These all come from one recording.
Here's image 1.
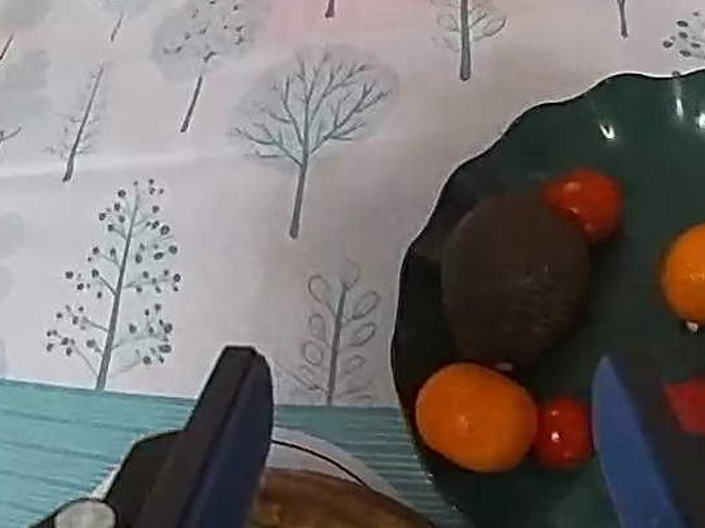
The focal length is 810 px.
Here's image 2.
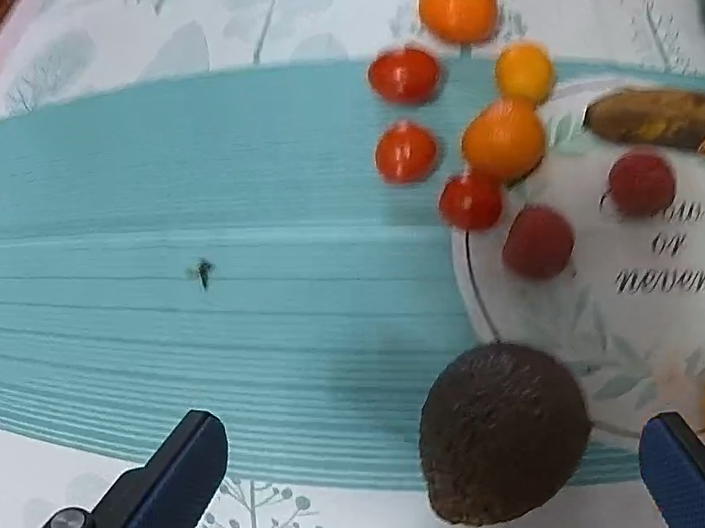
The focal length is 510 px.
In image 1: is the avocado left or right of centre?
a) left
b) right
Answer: b)
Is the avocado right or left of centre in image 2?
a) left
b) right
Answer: b)
